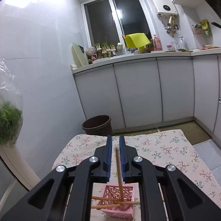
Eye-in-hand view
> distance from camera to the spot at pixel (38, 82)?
About 53 centimetres
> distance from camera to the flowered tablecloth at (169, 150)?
About 38 centimetres
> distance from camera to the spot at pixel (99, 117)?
About 101 centimetres
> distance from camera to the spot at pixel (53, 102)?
About 67 centimetres
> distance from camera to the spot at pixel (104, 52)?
About 138 centimetres
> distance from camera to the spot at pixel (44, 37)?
About 54 centimetres
